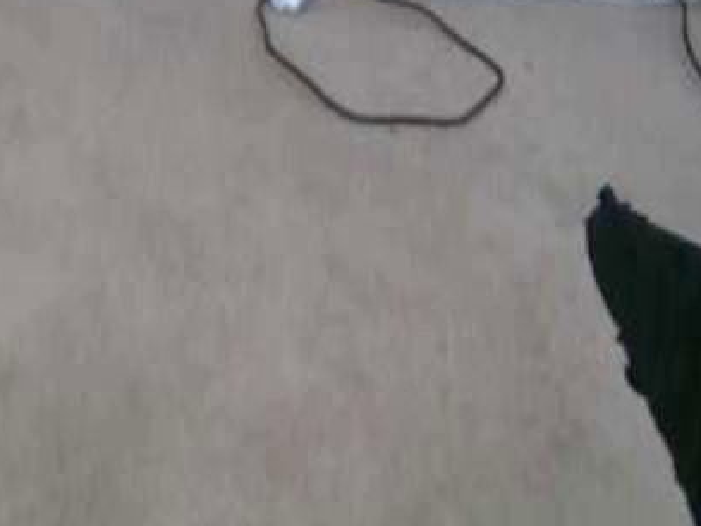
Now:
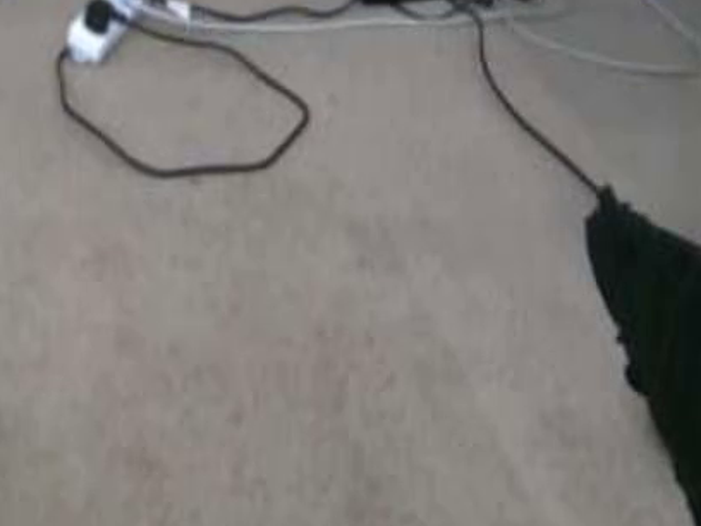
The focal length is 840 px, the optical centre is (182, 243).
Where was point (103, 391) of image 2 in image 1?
[315, 307]
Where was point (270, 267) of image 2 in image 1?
[470, 217]
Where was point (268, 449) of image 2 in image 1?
[473, 380]
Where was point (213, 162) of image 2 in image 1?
[411, 114]
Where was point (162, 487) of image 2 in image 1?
[373, 399]
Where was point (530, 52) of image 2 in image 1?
out of view
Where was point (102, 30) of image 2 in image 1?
out of view
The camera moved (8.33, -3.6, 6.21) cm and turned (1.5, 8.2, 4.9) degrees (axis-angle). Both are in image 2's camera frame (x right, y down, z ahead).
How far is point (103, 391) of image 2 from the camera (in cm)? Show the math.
In image 1: (315, 307)
Lens distortion: small, but non-square pixels can throw off triangulation
Estimated depth: about 72.7 cm
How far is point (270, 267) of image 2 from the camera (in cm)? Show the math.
In image 1: (470, 217)
Lens distortion: small
With the camera's turn undone = (470, 217) rotated by (-1.5, -8.2, -4.9) degrees = (339, 221)
Parallax in x = 339 - 270 = 69 px
Pixels from centre = 339 - 182 = 157 px
Depth = (focal length * move right - pixels from centre * move ahead) / parallax = (840 * 8.33 - 157 * 6.21) / 69 = (6997.2 - 974.97) / 69 = 6022.23 / 69 = 87.3 cm
